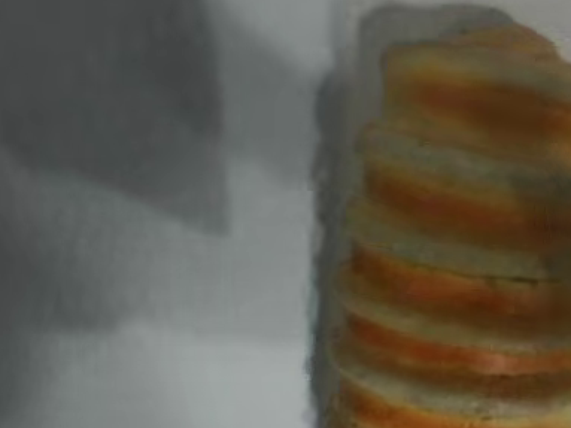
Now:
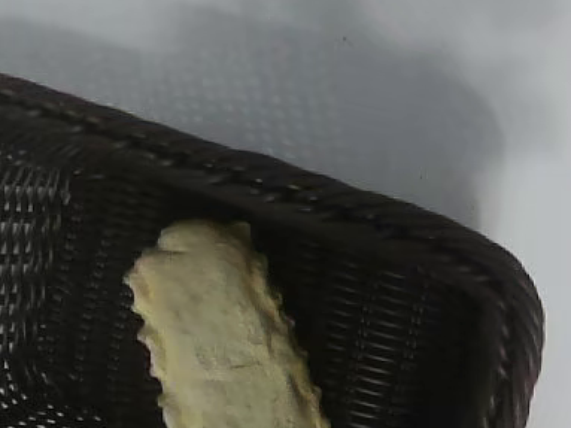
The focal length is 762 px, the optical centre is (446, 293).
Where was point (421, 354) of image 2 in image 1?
out of view
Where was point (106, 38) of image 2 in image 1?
out of view
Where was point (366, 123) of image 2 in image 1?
out of view
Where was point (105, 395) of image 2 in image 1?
out of view
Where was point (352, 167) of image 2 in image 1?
out of view
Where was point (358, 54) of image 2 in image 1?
out of view
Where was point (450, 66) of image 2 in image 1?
out of view
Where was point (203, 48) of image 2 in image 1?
out of view
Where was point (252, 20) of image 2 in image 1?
out of view
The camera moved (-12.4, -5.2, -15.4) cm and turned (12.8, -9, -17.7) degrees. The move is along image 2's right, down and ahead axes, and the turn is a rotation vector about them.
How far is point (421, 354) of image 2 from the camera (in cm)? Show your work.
In image 1: out of view, so can't triangulate
Depth ≈ 32.4 cm
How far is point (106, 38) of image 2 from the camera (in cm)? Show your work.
In image 1: out of view, so can't triangulate
Depth ≈ 36.3 cm
